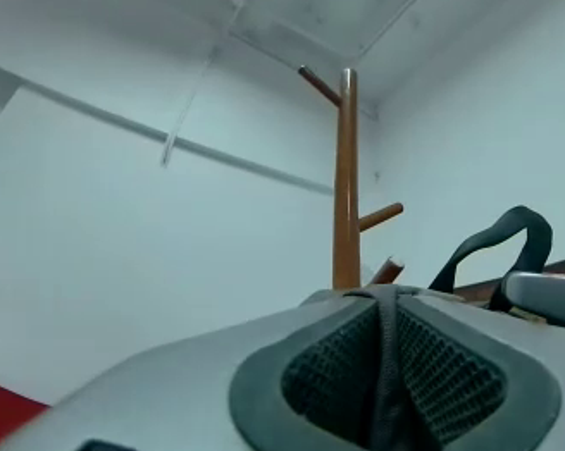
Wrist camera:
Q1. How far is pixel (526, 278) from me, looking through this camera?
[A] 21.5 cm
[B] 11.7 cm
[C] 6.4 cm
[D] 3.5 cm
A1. B

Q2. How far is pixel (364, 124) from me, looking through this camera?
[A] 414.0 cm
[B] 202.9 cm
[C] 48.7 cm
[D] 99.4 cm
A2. B

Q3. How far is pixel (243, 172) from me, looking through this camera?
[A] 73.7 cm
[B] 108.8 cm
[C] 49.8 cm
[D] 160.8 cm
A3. D

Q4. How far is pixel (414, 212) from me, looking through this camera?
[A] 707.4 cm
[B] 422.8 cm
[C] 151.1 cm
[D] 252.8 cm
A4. C

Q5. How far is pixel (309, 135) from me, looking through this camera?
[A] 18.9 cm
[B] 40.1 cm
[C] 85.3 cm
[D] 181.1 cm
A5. D

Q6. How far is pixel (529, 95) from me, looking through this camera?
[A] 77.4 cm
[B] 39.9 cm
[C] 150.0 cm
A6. A

